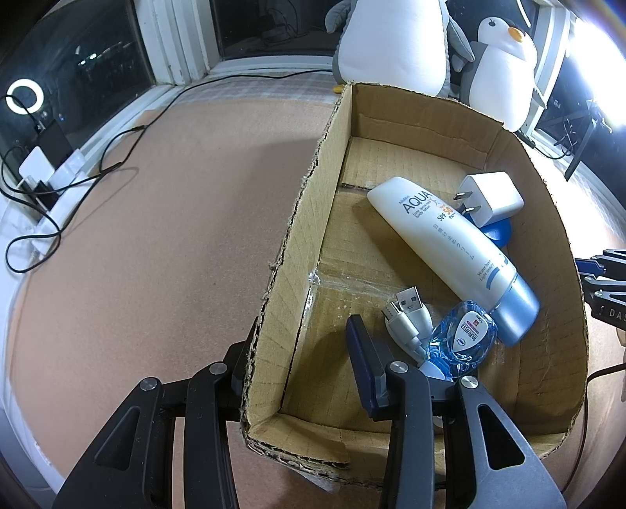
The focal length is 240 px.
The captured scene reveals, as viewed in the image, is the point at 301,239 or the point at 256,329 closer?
the point at 256,329

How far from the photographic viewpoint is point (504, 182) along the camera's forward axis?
13.0cm

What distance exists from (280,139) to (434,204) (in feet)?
0.53

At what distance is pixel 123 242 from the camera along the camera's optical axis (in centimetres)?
16.8

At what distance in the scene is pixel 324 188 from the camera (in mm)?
137

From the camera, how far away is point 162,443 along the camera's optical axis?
0.149ft

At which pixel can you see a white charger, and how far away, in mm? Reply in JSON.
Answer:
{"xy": [493, 196], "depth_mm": 125}

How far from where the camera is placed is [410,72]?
0.718 ft

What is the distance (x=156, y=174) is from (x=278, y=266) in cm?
22.0

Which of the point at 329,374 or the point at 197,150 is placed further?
the point at 197,150

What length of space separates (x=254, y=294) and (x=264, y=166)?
0.391 feet

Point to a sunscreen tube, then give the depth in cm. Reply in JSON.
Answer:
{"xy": [450, 251], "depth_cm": 12.3}

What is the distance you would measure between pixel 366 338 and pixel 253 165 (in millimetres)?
176

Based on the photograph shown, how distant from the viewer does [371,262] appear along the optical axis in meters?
0.15

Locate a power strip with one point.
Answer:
(72, 192)

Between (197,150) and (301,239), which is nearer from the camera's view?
(301,239)

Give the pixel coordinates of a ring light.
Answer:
(24, 96)

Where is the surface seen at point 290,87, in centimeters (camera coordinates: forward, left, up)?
(30.5, 2.9, 27.0)

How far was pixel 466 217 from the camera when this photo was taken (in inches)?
5.74

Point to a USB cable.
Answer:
(407, 317)

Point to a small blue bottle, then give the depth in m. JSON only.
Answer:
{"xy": [466, 337], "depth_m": 0.089}

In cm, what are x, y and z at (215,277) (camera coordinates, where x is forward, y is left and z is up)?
(15.0, 6.1, -1.1)

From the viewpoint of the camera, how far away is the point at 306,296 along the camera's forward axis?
135mm
